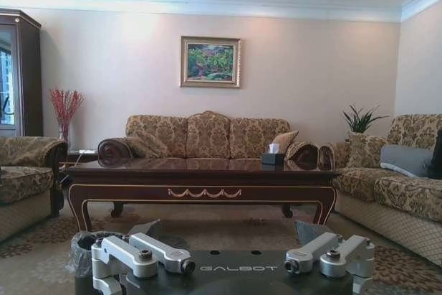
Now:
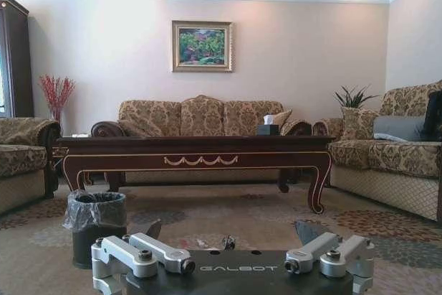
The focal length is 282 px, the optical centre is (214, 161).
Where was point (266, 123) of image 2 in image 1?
[271, 151]
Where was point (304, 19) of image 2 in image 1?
[313, 37]
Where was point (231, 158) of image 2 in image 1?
[235, 191]
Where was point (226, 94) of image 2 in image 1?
[233, 110]
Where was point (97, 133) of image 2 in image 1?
[103, 150]
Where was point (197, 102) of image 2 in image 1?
[203, 119]
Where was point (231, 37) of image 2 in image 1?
[240, 54]
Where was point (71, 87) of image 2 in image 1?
[79, 100]
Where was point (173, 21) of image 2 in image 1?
[182, 37]
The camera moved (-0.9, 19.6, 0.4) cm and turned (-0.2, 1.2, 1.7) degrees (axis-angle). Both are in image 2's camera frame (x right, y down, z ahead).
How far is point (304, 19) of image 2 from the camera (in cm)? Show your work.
Match in image 1: (313, 37)
Lens distortion: small
With the camera's turn undone = (313, 37) rotated by (0.2, -1.2, -1.7) degrees = (303, 34)
Disparity in y = 34 - 19 = 15 px
Pixels from centre = 34 - 161 = -127 px
Depth = (focal length * move down - pixels from centre * move ahead) / disparity = (282 * 19.6 - (-127) * 0.4) / 15 = (5527.2 - (-50.8)) / 15 = 5578 / 15 = 371.9 cm
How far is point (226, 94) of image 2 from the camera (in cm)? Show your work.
Match in image 1: (233, 110)
Lens distortion: small
With the camera's turn undone = (233, 110) rotated by (0.2, -1.2, -1.7) degrees = (226, 109)
Disparity in y = 109 - 94 = 15 px
Pixels from centre = 109 - 161 = -52 px
Depth = (focal length * move down - pixels from centre * move ahead) / disparity = (282 * 19.6 - (-52) * 0.4) / 15 = (5527.2 - (-20.8)) / 15 = 5548 / 15 = 369.9 cm
